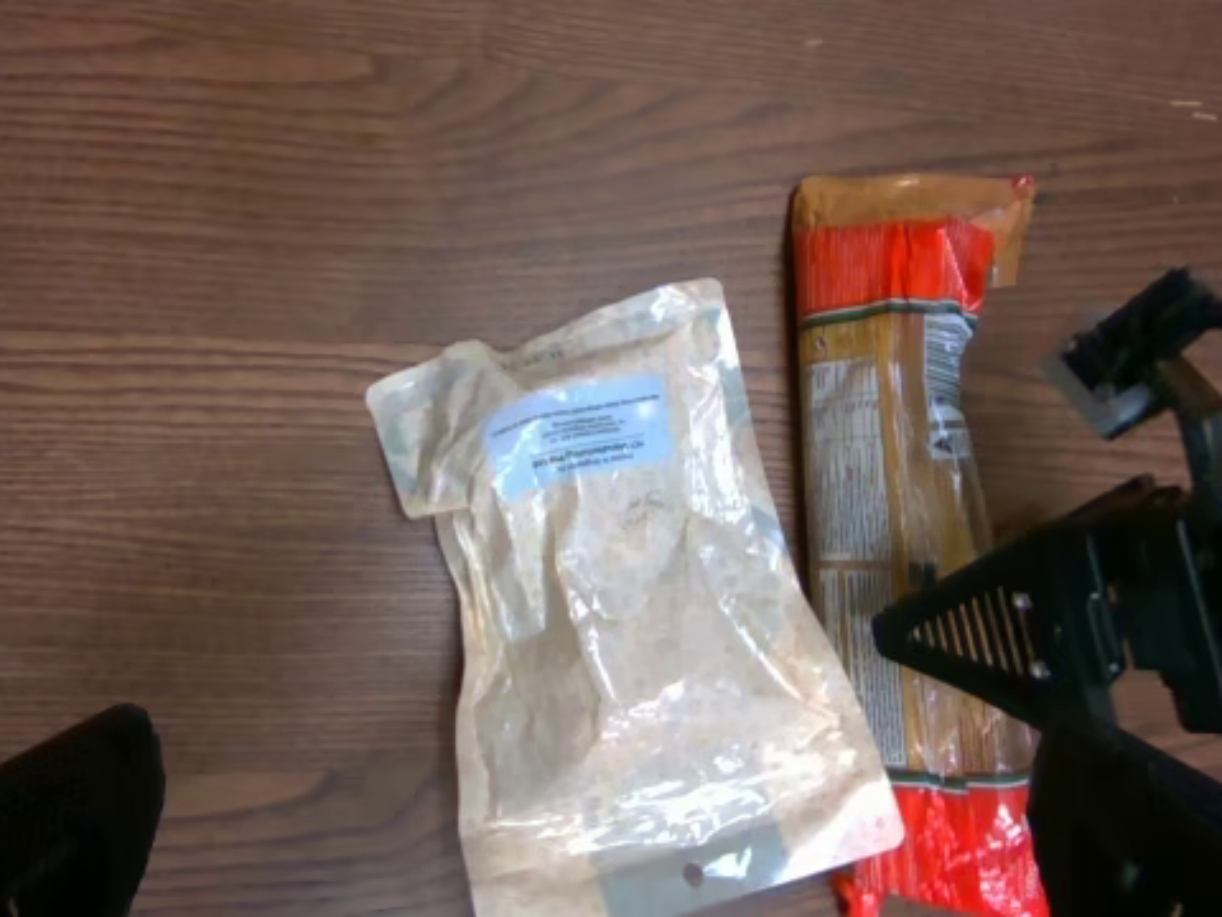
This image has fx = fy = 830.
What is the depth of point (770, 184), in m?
0.37
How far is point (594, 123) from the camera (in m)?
0.36
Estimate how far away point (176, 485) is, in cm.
30.8
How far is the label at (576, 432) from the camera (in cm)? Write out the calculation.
True size ≈ 7.2 cm
Edges: (488, 454), (666, 410)
Size in the image = √((666 − 488)² + (454 − 410)²) = 183 px
Distance = focal length × true size ÷ size in the image = 830 × 7.2 ÷ 183 = 32.7 cm
